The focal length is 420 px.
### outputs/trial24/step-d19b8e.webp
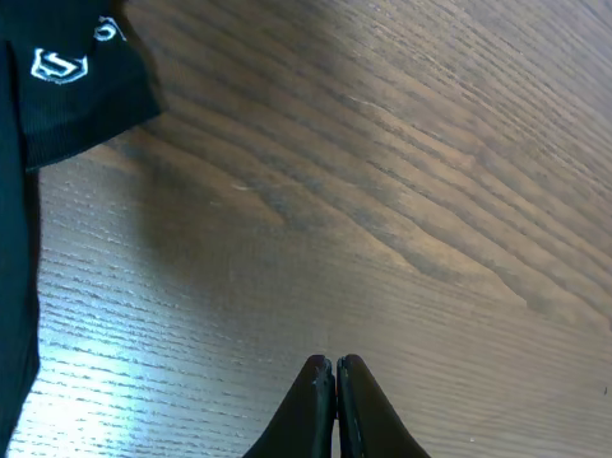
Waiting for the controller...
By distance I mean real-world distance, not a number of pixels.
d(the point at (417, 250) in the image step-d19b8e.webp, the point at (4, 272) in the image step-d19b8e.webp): 0.176m
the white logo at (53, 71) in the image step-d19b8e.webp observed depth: 0.150m
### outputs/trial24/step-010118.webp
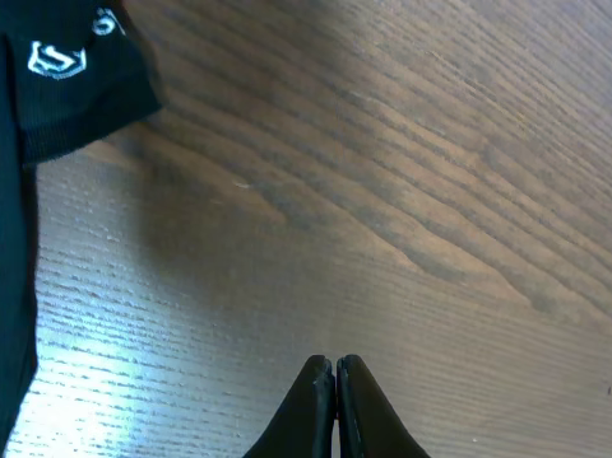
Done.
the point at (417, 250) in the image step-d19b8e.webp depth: 0.215m
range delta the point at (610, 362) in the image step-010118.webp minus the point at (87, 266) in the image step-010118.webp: 0.104m
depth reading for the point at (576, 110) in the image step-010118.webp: 0.243m
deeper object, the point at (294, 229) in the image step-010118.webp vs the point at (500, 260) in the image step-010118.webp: the point at (500, 260) in the image step-010118.webp
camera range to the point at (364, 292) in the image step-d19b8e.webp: 0.206m
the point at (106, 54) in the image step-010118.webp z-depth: 0.149m
